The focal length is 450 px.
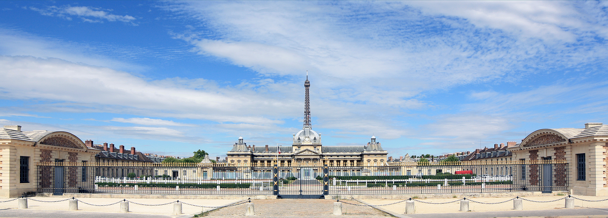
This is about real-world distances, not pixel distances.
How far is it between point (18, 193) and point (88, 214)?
36.4ft

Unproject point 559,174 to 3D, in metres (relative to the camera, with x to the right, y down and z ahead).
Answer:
(16.10, 4.09, 28.03)

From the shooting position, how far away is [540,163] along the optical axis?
28328 mm

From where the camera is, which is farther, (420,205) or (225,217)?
(420,205)

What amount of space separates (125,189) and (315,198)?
55.5ft

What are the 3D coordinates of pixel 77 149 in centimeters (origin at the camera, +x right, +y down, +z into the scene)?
(-1542, 275, 3034)

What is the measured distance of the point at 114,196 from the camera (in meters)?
26.5

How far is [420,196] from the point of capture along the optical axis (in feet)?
83.2

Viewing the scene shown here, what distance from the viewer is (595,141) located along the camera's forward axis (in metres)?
24.9

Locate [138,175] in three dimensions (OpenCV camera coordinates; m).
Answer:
(-24.76, 9.99, 66.50)

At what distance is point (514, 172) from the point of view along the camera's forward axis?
30062 millimetres

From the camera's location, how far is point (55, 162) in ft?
90.3

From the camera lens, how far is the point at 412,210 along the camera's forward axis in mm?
18172

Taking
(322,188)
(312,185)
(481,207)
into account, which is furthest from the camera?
(312,185)

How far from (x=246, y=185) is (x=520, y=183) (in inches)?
771

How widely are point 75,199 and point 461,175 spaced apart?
122 feet

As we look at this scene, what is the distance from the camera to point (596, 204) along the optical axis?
20656 millimetres

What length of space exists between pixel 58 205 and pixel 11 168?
6.10 m

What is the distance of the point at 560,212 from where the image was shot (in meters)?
17.5

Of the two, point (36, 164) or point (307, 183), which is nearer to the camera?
point (36, 164)

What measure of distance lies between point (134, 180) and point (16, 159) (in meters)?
14.1

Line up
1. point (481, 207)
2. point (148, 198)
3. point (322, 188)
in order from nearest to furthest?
point (481, 207) → point (148, 198) → point (322, 188)

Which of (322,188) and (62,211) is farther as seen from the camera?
(322,188)
